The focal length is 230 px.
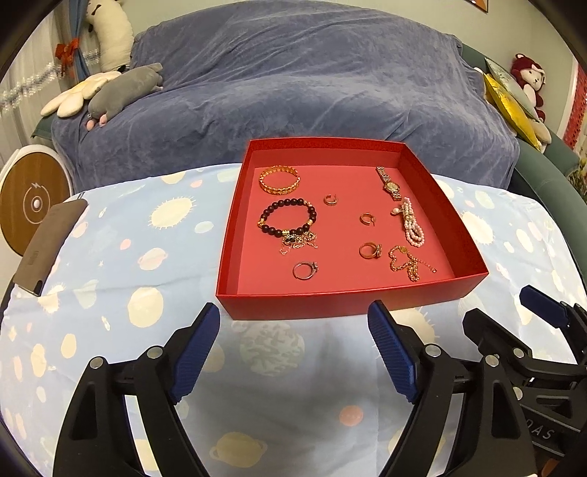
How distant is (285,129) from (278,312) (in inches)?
25.47

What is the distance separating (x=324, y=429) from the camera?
0.132 metres

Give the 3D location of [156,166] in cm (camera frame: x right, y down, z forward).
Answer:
(-52.7, -30.6, 70.8)

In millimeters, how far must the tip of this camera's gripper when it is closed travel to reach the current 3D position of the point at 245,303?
46

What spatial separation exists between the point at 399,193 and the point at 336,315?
0.653 ft

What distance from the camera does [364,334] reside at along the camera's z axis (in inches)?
7.14

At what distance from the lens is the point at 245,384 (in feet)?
0.505

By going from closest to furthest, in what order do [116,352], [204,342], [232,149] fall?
[204,342] < [116,352] < [232,149]

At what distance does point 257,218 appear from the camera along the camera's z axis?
0.265m

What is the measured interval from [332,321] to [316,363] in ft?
0.129

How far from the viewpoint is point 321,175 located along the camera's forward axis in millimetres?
317

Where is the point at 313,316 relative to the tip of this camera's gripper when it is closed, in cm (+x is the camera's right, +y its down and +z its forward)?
(1.6, 2.3, 5.3)

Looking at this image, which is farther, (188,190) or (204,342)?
(188,190)

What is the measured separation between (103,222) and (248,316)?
292mm

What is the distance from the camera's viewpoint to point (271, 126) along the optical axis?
2.143ft

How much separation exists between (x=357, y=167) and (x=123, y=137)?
859mm

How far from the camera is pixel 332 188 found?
30.0cm

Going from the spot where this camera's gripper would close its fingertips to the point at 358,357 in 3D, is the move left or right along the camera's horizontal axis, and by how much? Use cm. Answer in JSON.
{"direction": "right", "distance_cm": 5.4}

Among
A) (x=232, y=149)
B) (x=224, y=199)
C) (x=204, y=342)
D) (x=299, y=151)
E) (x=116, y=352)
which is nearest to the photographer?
(x=204, y=342)

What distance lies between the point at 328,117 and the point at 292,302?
0.665 meters

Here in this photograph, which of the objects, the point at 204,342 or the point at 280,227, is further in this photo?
the point at 280,227

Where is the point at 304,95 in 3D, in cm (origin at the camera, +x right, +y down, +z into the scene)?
(3.2, -49.1, 61.9)

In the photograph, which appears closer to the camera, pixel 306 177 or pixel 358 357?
pixel 358 357

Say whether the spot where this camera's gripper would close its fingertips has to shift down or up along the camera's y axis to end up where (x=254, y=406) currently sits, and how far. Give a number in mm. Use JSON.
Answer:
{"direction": "down", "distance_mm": 89}

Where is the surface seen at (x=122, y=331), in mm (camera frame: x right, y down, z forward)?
(-175, 86, 170)

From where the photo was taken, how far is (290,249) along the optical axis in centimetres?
23.8

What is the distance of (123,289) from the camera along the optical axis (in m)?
0.198
